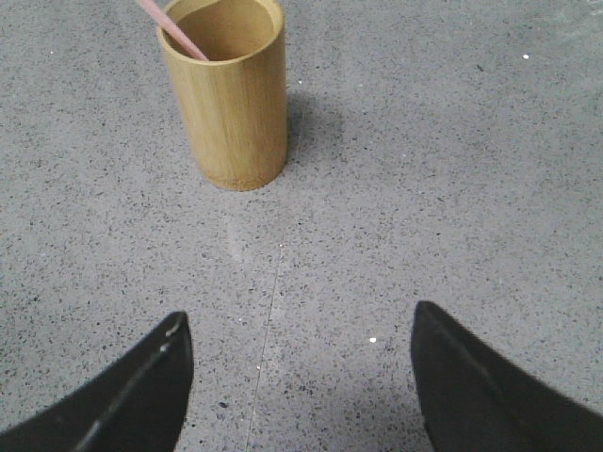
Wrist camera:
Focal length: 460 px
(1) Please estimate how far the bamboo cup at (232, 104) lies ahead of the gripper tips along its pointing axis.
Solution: approximately 20.8 cm
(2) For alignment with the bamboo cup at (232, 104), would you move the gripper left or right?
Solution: left
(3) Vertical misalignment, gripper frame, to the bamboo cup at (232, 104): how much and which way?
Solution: up: 3.3 cm
